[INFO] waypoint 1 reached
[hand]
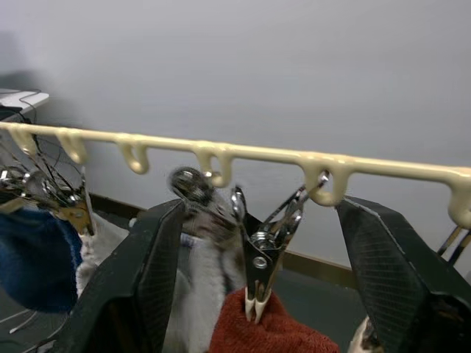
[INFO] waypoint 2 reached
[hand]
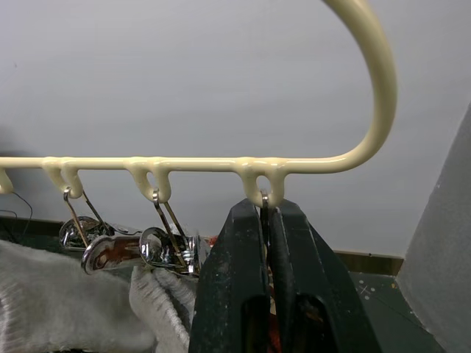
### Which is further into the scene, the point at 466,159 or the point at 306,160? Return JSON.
{"answer": "point at 466,159"}

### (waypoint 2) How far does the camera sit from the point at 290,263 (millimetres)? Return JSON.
{"answer_mm": 65}

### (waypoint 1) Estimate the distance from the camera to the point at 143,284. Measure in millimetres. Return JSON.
{"answer_mm": 64}

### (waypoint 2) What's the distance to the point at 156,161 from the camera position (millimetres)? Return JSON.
{"answer_mm": 97}

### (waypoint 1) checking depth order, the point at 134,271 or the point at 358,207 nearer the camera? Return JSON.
{"answer": "point at 134,271"}

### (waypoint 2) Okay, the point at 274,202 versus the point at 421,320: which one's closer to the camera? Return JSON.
{"answer": "point at 274,202"}

